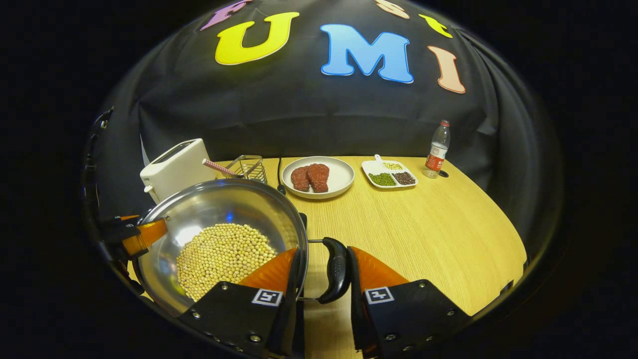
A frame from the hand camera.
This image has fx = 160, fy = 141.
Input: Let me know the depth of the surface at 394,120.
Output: 51.6 centimeters.
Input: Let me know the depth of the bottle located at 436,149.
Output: 41.4 centimeters.
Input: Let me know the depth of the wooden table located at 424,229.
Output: 29.4 centimeters.
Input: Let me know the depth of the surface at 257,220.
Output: 22.4 centimeters.
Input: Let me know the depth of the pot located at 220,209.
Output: 23.1 centimeters.
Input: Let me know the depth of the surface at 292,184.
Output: 43.0 centimeters.
